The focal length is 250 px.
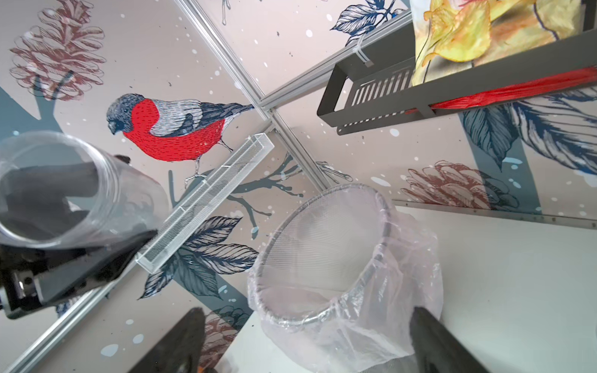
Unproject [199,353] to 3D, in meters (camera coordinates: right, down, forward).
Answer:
(-0.036, 0.057, 0.097)

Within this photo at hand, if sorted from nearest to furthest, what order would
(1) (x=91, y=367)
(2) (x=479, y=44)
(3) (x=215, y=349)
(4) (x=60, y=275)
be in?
(4) (x=60, y=275) < (2) (x=479, y=44) < (1) (x=91, y=367) < (3) (x=215, y=349)

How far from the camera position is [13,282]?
0.201 meters

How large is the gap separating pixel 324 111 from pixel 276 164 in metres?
0.459

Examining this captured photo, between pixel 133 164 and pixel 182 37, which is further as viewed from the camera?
pixel 182 37

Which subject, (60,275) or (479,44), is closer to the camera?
(60,275)

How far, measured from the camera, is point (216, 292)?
82.1cm

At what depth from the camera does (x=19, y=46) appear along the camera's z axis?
22.45 inches

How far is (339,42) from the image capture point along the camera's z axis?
0.534 meters

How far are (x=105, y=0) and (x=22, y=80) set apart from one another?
10.43 inches

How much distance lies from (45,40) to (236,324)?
0.873 metres

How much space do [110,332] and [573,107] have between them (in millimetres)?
1051

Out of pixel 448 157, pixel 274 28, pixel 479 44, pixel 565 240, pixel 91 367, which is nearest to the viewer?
pixel 479 44

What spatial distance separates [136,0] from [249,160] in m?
0.498

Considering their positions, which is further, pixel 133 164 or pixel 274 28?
pixel 133 164

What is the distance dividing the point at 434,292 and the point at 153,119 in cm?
75.7

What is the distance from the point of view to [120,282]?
0.690 m

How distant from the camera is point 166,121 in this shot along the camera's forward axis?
0.728m

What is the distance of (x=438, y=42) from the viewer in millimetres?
292

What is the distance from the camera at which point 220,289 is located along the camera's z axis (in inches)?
32.58

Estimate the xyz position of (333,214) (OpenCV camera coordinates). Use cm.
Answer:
(6.8, 5.0, 49.2)

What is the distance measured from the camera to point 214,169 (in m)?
0.796

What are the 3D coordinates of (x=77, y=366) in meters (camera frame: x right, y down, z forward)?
(-0.538, 0.408, 0.653)
